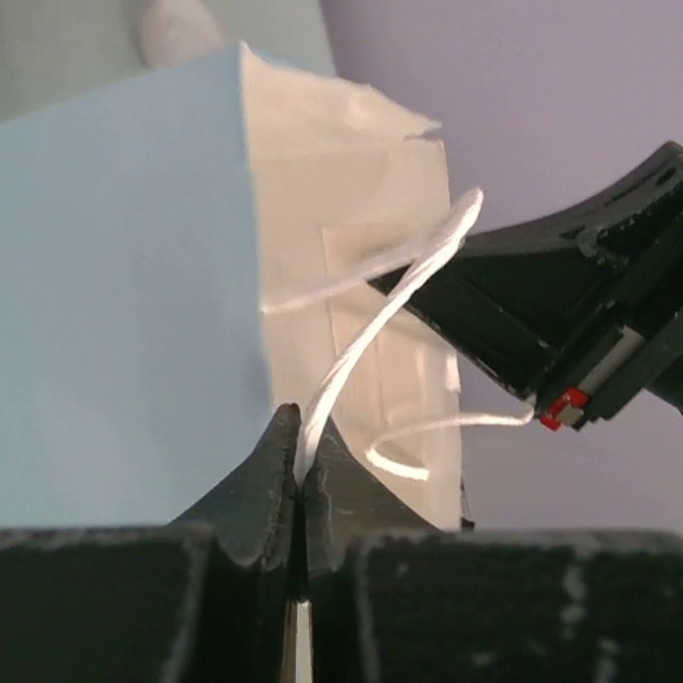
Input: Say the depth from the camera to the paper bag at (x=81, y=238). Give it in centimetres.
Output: Approx. 20.7 cm
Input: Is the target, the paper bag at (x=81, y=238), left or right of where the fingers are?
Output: Left
